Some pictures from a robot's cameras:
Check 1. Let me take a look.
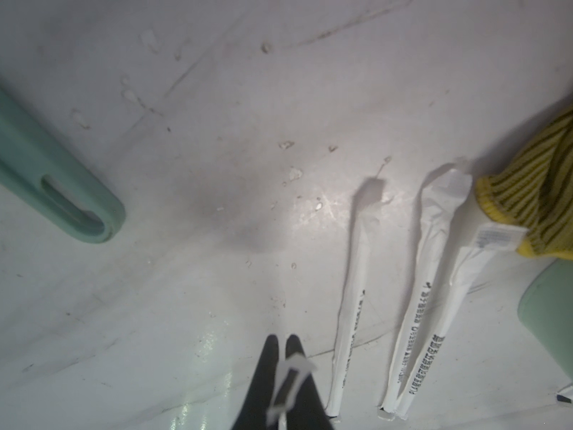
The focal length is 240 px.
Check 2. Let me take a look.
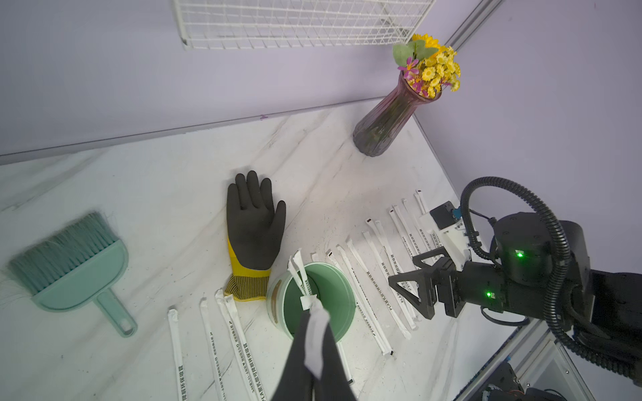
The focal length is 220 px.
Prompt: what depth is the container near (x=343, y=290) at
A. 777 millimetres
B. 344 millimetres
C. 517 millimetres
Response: B.

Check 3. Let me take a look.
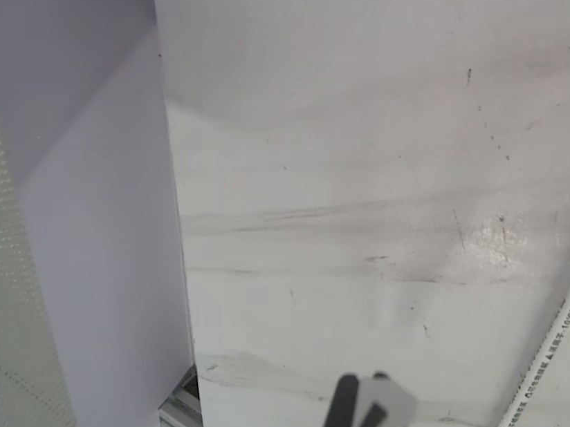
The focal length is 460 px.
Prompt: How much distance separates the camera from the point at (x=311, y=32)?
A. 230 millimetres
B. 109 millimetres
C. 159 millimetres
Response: A.

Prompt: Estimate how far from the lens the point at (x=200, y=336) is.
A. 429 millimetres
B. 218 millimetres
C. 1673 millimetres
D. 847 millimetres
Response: A.

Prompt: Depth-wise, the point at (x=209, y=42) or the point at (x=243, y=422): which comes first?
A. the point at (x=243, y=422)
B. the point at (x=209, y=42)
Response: B.

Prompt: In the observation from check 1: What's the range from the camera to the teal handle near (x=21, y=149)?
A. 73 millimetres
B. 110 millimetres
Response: A.

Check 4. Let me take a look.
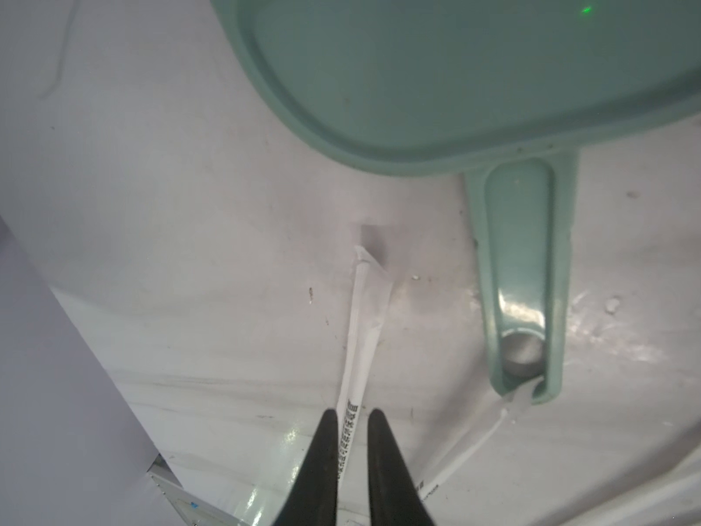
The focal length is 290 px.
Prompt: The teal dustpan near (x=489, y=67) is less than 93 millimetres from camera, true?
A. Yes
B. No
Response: A.

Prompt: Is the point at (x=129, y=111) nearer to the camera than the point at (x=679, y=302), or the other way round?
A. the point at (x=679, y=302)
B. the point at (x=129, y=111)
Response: A.

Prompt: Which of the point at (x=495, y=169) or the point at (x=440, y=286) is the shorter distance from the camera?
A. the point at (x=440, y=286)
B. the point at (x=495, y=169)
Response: B.

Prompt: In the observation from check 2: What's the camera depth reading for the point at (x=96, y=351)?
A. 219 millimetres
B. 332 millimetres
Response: B.

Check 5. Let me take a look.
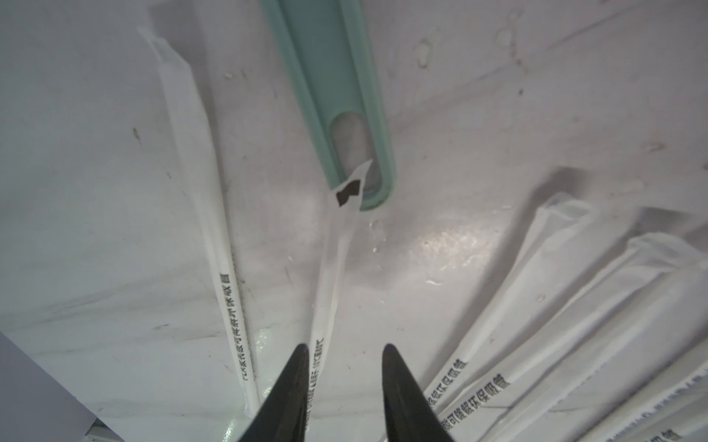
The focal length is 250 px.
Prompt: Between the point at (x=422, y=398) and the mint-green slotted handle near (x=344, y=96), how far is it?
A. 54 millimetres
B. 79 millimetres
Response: B.

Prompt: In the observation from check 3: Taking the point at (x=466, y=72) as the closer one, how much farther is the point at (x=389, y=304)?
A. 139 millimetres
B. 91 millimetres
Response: B.

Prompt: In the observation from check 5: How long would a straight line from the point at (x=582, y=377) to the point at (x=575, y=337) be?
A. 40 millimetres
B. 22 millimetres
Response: B.

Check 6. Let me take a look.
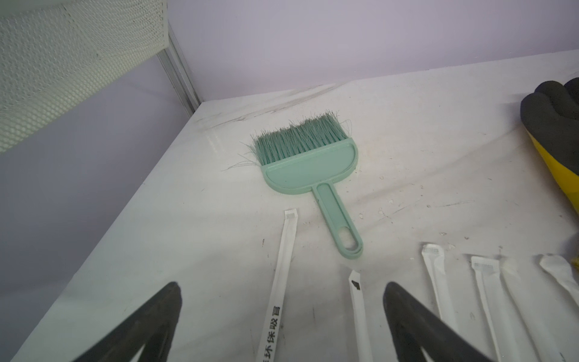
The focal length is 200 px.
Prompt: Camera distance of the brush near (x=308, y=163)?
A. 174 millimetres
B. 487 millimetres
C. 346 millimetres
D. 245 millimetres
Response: D.

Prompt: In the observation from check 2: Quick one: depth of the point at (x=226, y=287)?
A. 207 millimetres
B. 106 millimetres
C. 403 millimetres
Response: C.

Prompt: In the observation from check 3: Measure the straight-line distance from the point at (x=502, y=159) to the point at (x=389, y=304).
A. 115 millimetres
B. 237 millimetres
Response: A.

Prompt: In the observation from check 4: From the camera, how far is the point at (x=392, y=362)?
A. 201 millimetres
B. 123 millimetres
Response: B.

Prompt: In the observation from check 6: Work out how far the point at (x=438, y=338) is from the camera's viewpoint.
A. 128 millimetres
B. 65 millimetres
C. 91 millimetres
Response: B.

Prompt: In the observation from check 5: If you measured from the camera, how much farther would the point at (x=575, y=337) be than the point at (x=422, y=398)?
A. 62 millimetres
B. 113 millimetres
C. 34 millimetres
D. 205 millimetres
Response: C.

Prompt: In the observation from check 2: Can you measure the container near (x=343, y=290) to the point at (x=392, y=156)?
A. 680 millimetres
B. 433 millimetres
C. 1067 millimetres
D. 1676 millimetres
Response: B.

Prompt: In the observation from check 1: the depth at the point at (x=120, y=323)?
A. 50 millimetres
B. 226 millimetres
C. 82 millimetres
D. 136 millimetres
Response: D.

